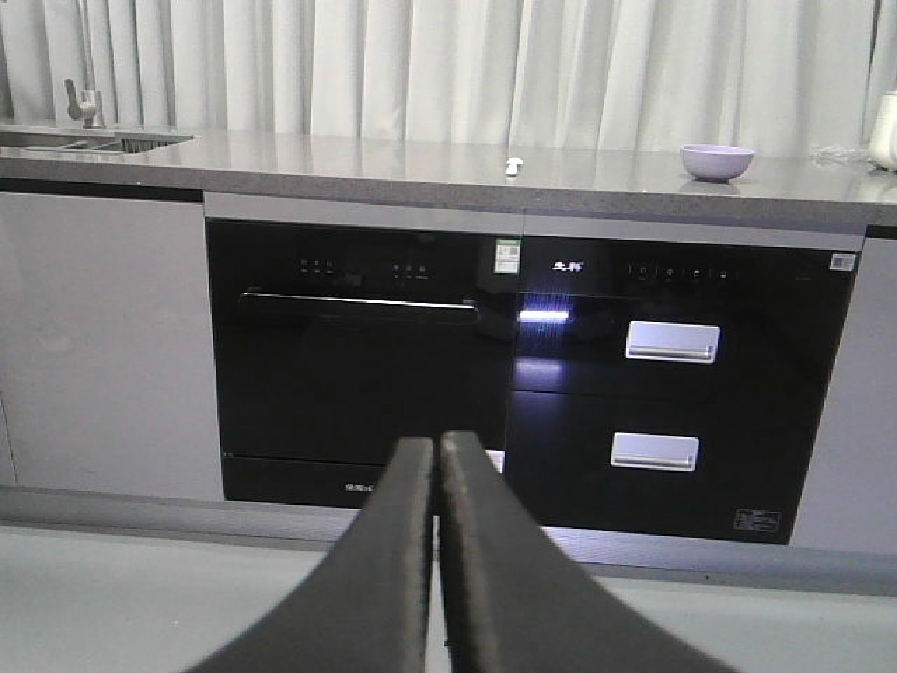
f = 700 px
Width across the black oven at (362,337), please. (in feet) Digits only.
2
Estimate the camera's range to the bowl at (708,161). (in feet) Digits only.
4
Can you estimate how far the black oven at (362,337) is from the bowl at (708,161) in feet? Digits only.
2
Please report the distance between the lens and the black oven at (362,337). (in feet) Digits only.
4
